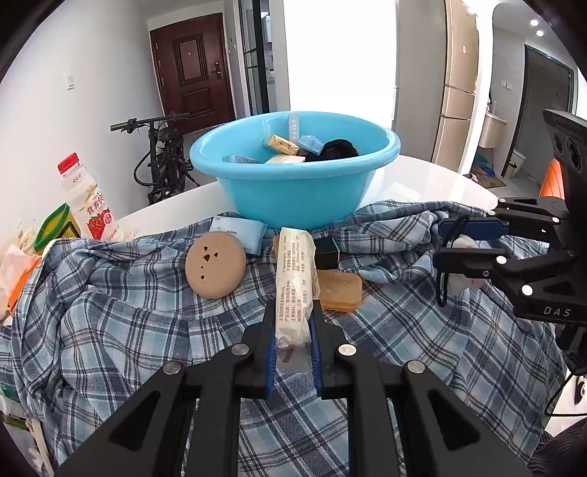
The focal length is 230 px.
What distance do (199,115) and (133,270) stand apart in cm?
401.8

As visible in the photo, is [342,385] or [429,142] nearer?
[342,385]

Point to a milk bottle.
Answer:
(86, 198)

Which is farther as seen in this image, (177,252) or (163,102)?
(163,102)

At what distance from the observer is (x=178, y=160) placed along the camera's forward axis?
1.549 metres

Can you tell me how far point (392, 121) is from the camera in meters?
1.633

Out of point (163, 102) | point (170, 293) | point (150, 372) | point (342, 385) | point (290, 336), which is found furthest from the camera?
point (163, 102)

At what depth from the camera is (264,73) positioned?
1860 mm

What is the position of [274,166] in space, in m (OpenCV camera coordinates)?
(-0.017, -0.075, 0.198)

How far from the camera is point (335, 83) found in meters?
1.279

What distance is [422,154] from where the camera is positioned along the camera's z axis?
1.515m

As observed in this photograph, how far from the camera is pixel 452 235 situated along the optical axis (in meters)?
0.137

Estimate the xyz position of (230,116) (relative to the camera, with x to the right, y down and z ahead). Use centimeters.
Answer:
(-113.1, -234.7, 343.8)

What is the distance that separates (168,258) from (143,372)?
15.7 cm

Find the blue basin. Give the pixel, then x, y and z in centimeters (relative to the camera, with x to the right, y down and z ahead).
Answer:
(293, 195), at (0.0, -5.8, 24.2)

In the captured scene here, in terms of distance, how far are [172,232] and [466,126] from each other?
2162mm

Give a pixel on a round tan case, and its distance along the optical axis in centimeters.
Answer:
(215,270), 24.8 centimeters

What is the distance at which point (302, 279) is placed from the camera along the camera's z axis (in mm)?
114

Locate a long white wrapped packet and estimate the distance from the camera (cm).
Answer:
[295,279], 11.3 cm

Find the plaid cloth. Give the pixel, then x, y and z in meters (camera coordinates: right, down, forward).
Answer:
(110, 323), at (-0.185, 0.076, 0.162)

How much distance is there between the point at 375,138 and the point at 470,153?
227.7 centimetres

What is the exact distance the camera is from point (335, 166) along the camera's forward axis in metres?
0.197

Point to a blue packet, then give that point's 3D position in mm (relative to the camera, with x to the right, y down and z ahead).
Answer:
(242,231), at (-63, -20, 272)
